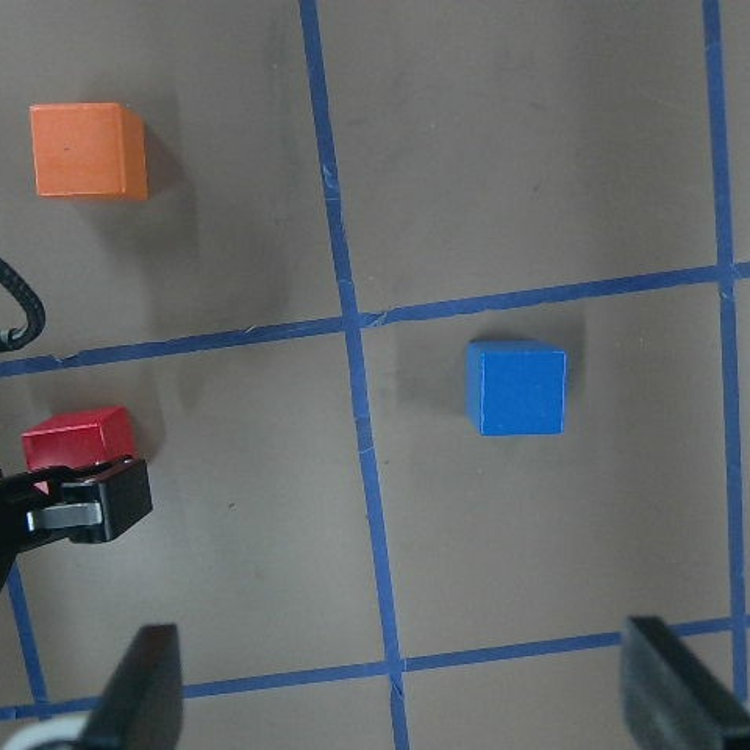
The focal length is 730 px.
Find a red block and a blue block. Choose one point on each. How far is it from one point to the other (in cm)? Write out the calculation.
Red block: at (97, 436), depth ≈ 42.1 cm
Blue block: at (514, 375), depth ≈ 41.6 cm
Offset in the image plane ≈ 24.3 cm
Depth offset = 42.1 - 41.6 = 0.5 cm
Distance = sqrt(offset in the image plane^2 + depth offset^2) = sqrt(24.3^2 + 0.5^2) = 24.3 cm
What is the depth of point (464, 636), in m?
0.495
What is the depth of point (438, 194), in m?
0.447
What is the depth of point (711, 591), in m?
0.490
